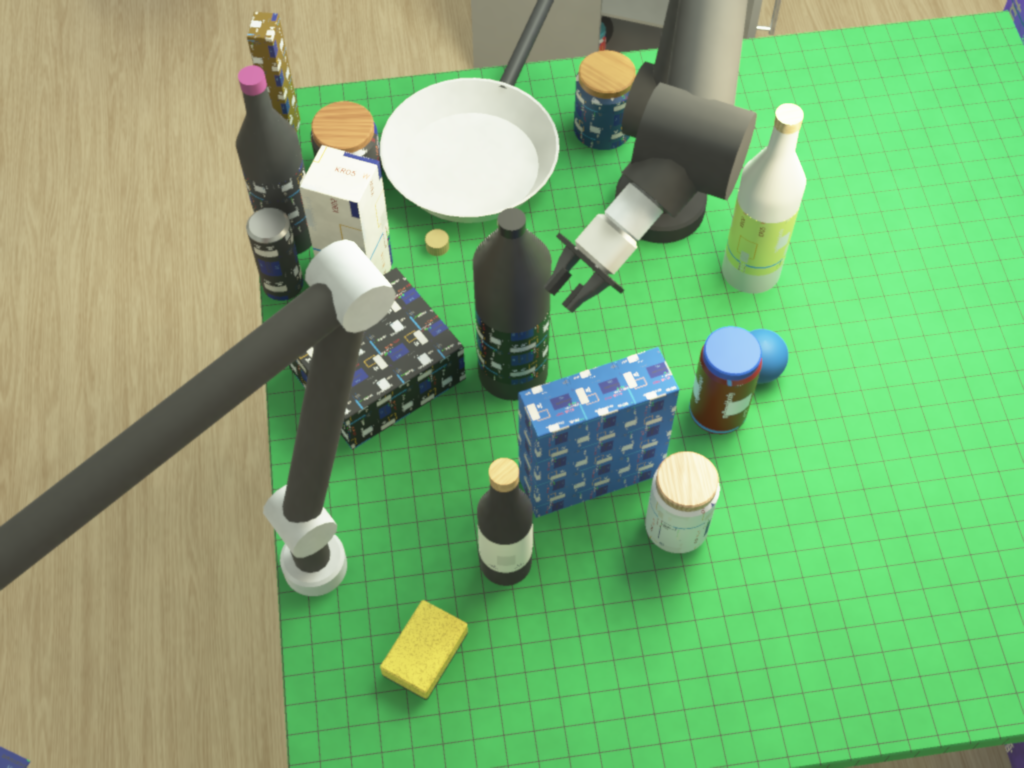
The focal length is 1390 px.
**Question:** Exceeds 0.2 m in width: the jar at pixel (725, 380)? (Y/N)
**Answer:** N.

**Question:** how far away is the can at pixel (275, 253) from the camera in this shot
Report lengths in metres. Just the number.
**Answer:** 1.70

**Question:** Can you tell how far the jar at pixel (725, 380) is from the camera (metres)? Just the number.
**Answer:** 1.58

**Question:** how far is it the pan at pixel (473, 141) to the jar at pixel (725, 380)
Report lengths in metres. Just the number.
**Answer:** 0.56

